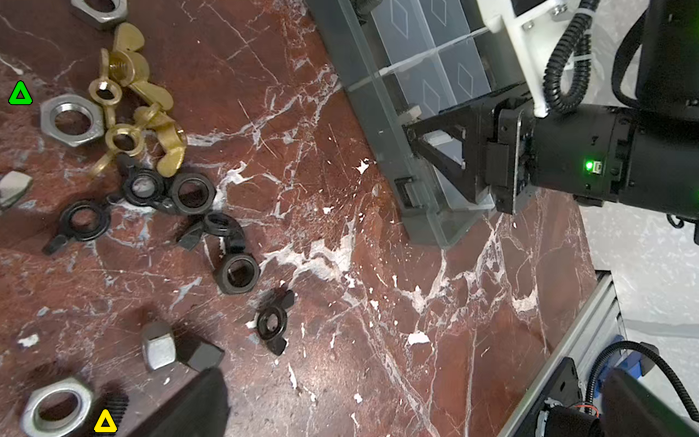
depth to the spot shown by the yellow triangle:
22.2 centimeters
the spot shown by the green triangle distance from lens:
21.5 centimeters
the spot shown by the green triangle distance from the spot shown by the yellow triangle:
15.9 centimeters
